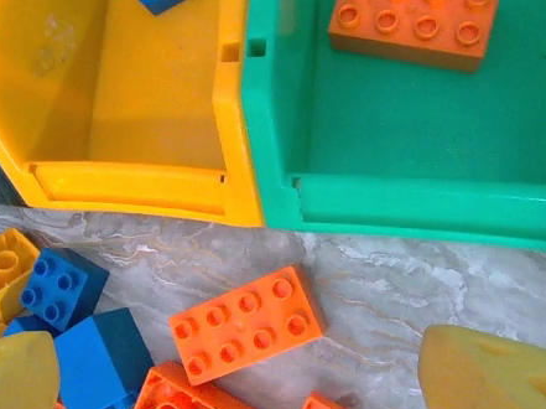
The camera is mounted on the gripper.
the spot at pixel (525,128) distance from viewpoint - 205 millimeters
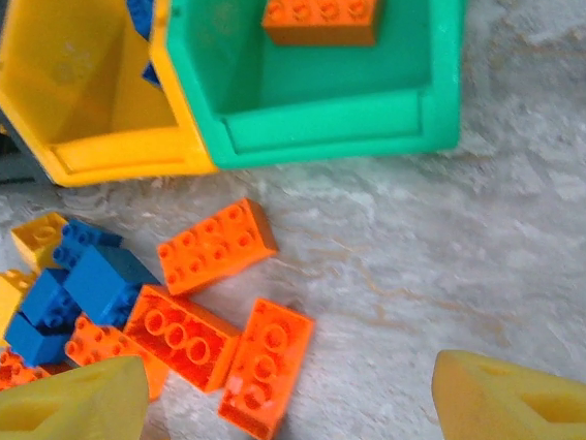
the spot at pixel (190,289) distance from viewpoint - 222 millimeters
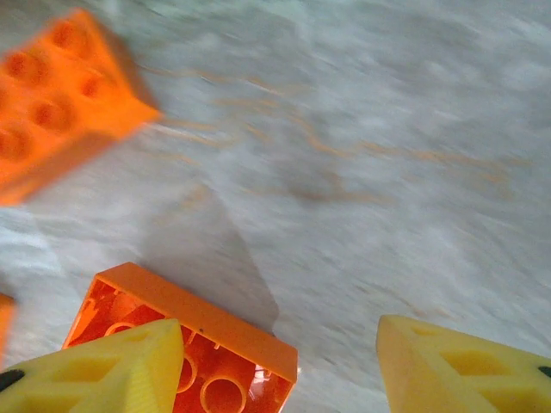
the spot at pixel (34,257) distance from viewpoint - 120 millimeters
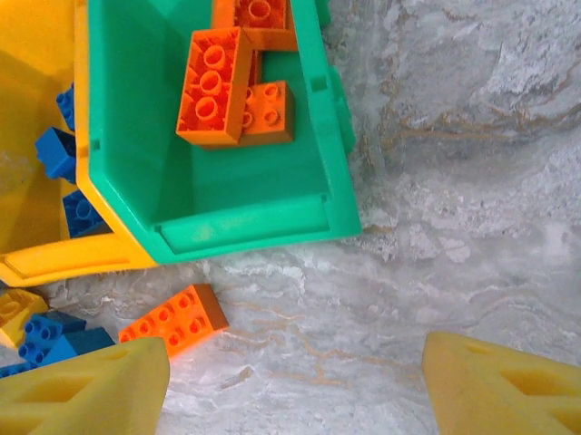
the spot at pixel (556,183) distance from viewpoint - 179 millimeters
